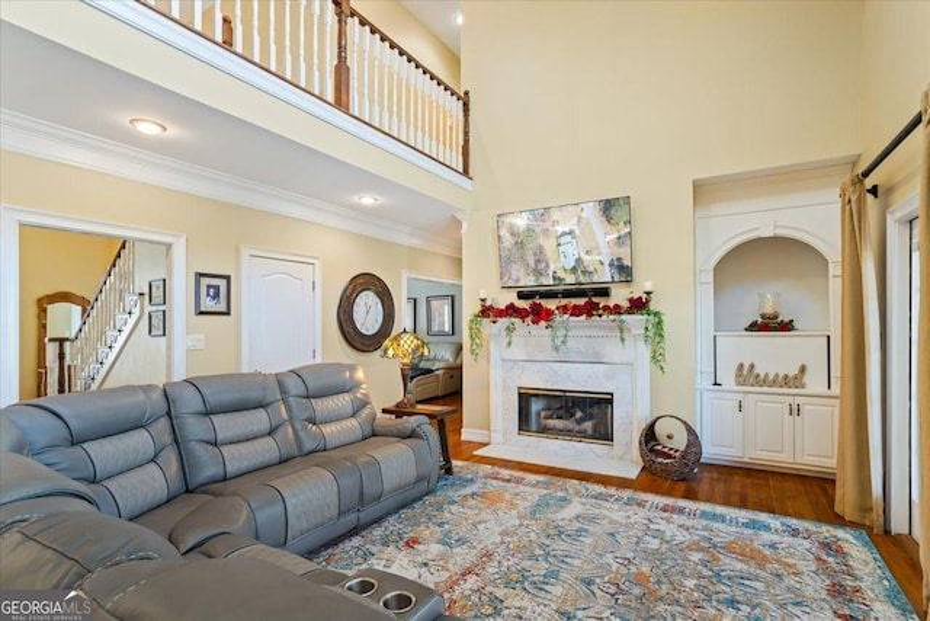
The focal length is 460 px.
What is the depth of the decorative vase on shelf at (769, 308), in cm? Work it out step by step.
Edge pixels: (769, 291), (769, 320)
Actual size ≈ 28.4 cm
Size in pixels = 320 - 291 = 29 px
Distance from the camera = focal length * actual size / size in pixels = 460 * 28.4 / 29 = 450.5 cm
